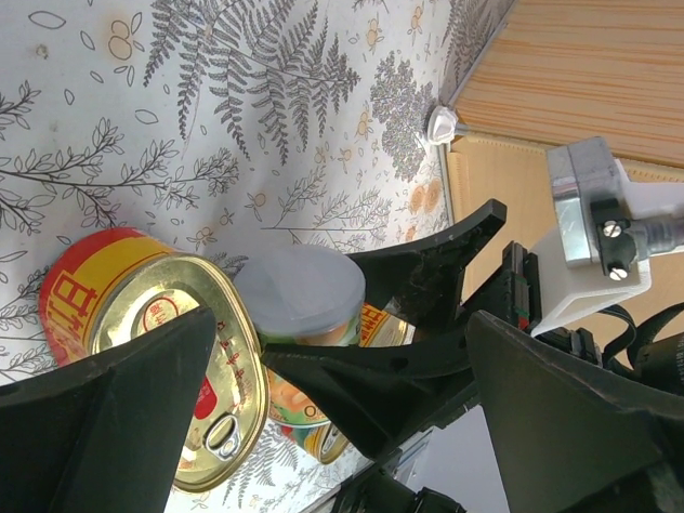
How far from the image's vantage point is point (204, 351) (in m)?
0.141

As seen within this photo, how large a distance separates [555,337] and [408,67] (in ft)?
0.779

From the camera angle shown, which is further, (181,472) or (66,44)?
(181,472)

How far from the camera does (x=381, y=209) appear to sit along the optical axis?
1.230 ft

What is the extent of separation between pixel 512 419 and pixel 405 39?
0.978 ft

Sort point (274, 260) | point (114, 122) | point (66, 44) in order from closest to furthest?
point (66, 44) → point (114, 122) → point (274, 260)

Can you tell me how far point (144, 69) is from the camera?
0.170 metres

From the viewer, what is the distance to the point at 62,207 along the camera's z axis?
161 millimetres

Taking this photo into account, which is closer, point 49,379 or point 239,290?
point 49,379

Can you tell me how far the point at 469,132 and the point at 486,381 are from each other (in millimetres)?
315

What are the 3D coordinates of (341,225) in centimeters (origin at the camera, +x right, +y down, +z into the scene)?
(0.0, -2.4, 33.0)

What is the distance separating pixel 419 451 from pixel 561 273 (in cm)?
78.1

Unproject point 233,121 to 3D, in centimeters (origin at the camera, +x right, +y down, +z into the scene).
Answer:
(-5.5, -6.8, 21.4)

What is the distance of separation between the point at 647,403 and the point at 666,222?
10.4 centimetres

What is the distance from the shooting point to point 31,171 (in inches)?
5.88

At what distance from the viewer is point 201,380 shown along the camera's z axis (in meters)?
0.139

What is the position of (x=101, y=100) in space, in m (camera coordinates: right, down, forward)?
(-0.092, -0.060, 0.161)

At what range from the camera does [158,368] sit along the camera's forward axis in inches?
4.23

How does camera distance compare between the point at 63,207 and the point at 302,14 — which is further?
the point at 302,14

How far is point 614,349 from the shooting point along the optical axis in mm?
216

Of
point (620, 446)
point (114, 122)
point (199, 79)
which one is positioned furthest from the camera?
point (199, 79)

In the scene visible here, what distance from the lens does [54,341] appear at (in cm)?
16.4

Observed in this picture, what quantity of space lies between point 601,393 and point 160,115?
0.610 feet
